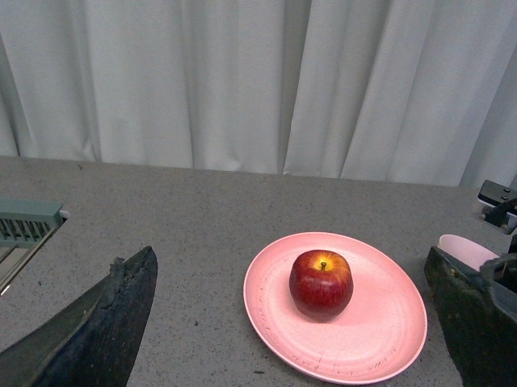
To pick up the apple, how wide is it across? 2.8 inches.
